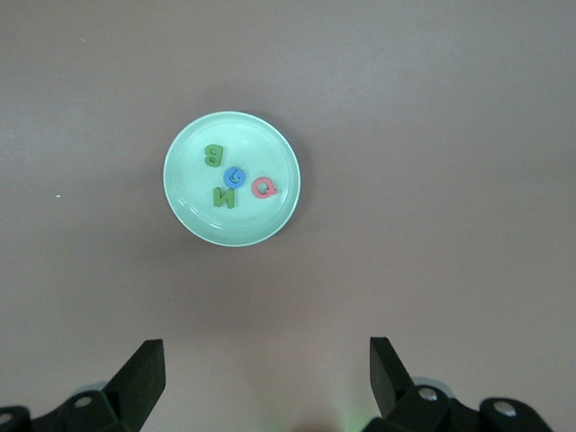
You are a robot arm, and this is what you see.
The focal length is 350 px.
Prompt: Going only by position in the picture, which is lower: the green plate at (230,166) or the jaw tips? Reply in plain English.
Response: The jaw tips are lower in the picture.

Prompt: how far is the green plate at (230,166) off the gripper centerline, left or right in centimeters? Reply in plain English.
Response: Measured sideways from the fingers, the position of the green plate at (230,166) is 7.4 cm to the left.

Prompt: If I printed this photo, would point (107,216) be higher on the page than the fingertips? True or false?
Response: True.

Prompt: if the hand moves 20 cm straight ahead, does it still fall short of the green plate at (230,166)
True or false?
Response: true

